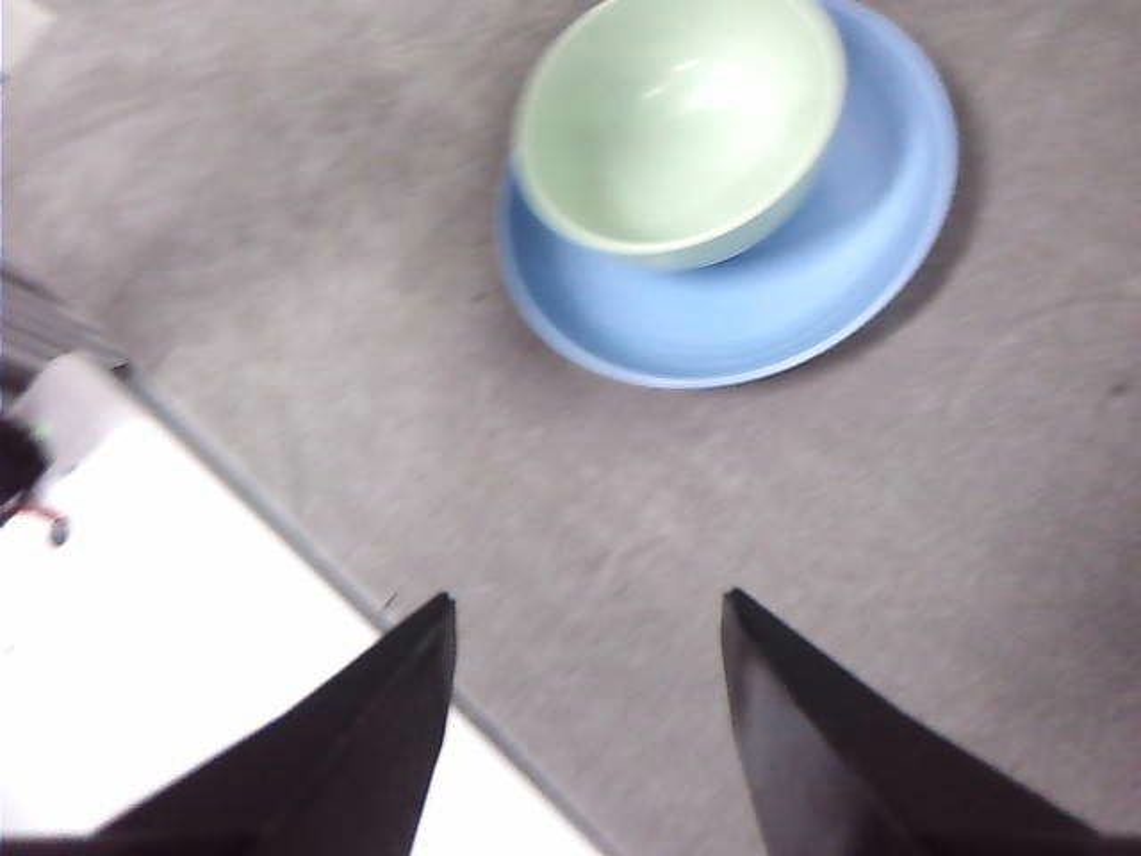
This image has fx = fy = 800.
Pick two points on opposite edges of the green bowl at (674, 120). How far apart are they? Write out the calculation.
Actual size: about 13.6 cm
Opposite edges: (514, 133), (831, 133)
Apparent size = 831 - 514 = 317 px
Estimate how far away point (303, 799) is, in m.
0.072
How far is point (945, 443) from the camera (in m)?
0.309
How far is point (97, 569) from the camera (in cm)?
44.2
